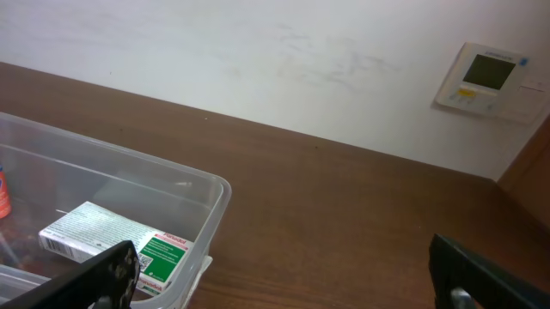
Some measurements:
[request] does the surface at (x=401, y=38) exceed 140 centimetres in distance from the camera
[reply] no
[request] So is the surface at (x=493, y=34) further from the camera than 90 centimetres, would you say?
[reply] no
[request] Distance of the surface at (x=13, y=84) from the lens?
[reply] 51.9 centimetres
